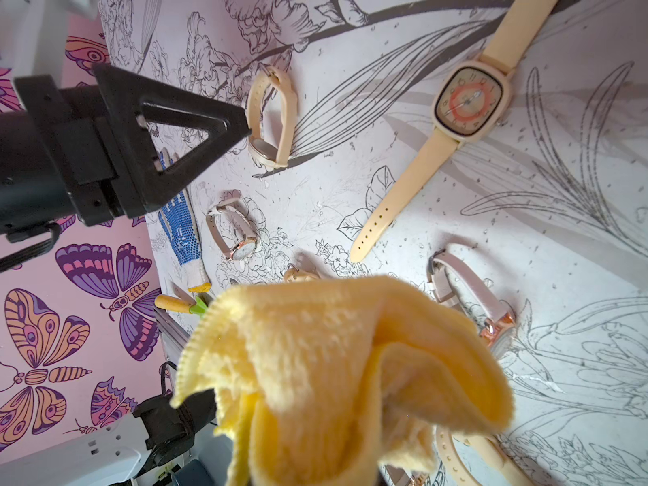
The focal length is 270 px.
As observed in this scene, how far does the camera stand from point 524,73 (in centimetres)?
13.3

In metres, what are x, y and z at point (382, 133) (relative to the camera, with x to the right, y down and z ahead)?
(0.039, -0.069, 0.186)

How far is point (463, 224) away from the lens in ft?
0.553

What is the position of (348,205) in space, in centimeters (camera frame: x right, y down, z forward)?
(1.9, -2.8, 21.9)

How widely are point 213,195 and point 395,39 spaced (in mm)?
271

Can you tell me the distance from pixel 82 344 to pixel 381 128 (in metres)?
0.758

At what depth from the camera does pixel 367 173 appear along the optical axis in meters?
0.201

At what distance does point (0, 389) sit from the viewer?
503 mm

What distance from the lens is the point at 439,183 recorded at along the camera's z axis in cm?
17.1

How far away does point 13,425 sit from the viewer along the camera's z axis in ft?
1.742

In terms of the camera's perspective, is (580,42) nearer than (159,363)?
Yes

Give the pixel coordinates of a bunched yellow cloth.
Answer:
(345, 357)

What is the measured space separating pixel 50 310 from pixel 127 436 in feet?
1.110

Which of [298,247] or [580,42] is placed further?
[298,247]

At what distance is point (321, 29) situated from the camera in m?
0.194

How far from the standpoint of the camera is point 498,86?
0.441 ft

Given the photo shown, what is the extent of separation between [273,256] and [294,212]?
0.214 feet
